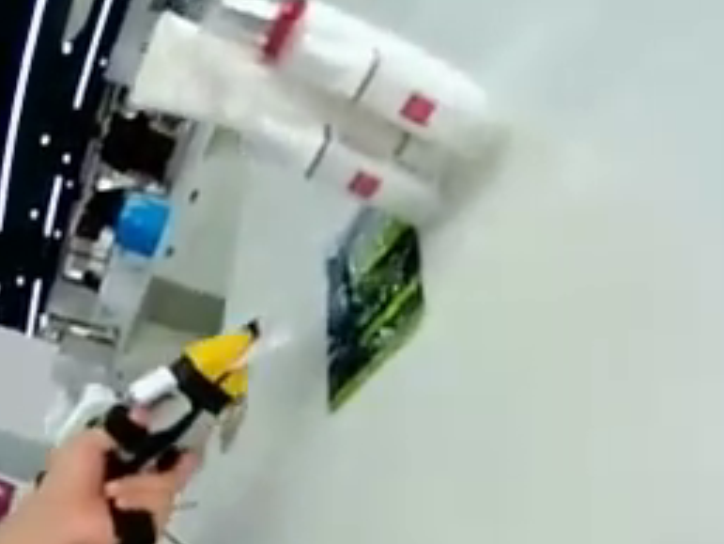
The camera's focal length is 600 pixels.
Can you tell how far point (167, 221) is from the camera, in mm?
3106
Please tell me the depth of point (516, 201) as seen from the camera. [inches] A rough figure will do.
11
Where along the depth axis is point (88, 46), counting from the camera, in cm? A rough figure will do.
538
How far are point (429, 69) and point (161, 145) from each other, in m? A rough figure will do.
4.92
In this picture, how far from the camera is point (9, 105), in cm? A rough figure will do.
438
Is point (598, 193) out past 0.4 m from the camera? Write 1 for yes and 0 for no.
0
